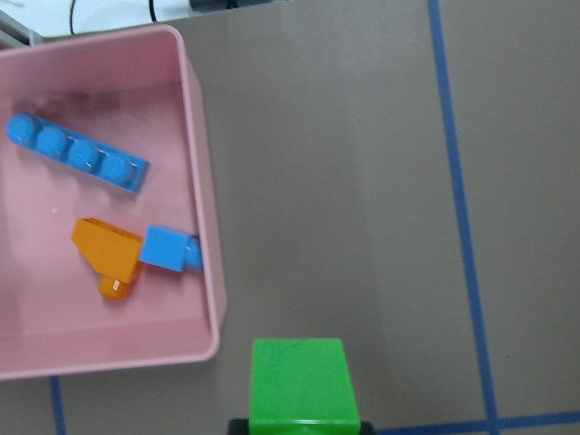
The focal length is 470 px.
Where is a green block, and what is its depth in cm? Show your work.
Pixel: (303, 396)
Edge pixels: (251, 388), (351, 388)
Apparent span = 351 - 251 = 100 px
Actual span ≈ 3.1 cm
Depth = focal length · actual span / apparent span = 470 · 3.1 / 100 = 14.6 cm
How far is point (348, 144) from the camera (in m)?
0.428
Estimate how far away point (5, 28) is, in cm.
39.8
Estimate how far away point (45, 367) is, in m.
0.354
